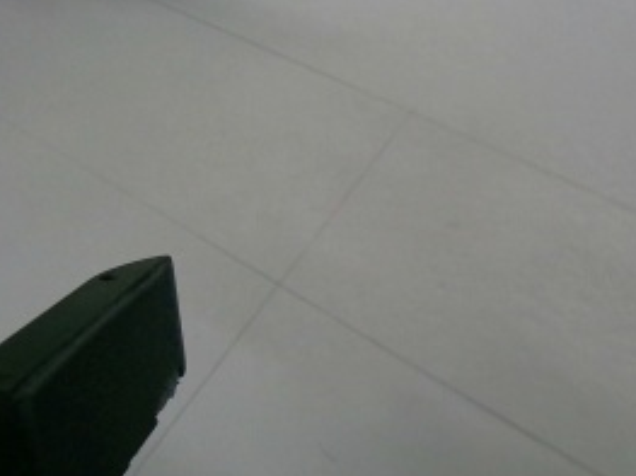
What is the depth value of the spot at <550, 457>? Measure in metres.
0.152 metres.
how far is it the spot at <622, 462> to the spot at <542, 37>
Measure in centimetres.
18.2 centimetres.
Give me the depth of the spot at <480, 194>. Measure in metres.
0.199 metres.
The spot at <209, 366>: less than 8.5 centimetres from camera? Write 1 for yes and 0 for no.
0
